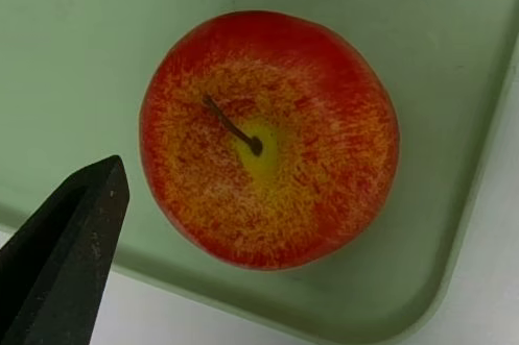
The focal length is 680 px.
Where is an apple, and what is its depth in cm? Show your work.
Location: (269, 120)
Edge pixels: (183, 38), (349, 240)
Span in pixels = √((349 − 183)² + (240 − 38)²) = 261 px
True span ≈ 7.4 cm
Depth = focal length × true span / span in pixels = 680 × 7.4 / 261 = 19.3 cm
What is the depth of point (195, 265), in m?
0.263
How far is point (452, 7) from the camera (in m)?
0.242
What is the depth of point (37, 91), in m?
0.275
